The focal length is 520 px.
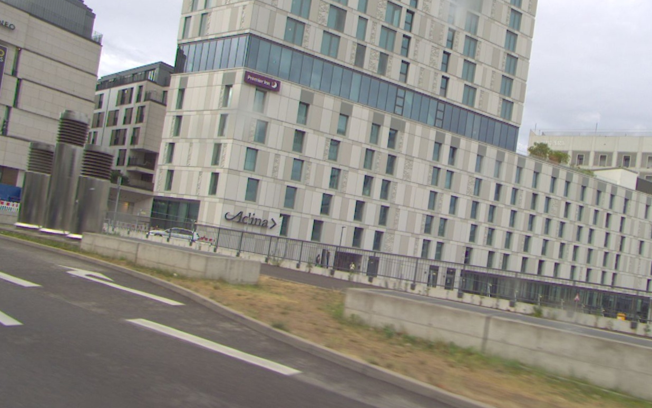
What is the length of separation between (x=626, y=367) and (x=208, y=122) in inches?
2098

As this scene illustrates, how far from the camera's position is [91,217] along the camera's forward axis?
17.6 meters

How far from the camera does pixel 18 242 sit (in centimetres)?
1674

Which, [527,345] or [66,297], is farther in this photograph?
[66,297]

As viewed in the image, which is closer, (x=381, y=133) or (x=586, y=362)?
(x=586, y=362)

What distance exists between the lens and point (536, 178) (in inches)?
2746

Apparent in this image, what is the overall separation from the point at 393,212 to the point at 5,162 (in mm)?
43591

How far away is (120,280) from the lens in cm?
1131

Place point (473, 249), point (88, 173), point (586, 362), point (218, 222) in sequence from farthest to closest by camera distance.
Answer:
point (473, 249) → point (218, 222) → point (88, 173) → point (586, 362)

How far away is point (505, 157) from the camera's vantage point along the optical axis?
220 feet

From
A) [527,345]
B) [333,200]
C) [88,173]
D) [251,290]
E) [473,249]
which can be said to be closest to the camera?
[527,345]

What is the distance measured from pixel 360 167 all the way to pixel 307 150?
254 inches

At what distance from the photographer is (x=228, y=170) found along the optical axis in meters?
53.4

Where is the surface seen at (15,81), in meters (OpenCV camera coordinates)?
(-34.09, -12.90, 64.60)

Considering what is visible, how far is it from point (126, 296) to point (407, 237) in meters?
53.3

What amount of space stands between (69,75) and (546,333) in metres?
72.0

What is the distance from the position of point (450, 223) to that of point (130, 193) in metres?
43.7

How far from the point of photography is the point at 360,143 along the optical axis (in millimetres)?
58956

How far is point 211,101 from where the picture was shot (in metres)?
56.7

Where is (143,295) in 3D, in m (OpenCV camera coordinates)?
(-3.26, 1.60, 9.91)

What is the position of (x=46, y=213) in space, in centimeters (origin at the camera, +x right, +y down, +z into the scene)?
(-914, 36, 1879)

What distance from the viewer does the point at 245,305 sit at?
989cm

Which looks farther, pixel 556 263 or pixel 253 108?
pixel 556 263
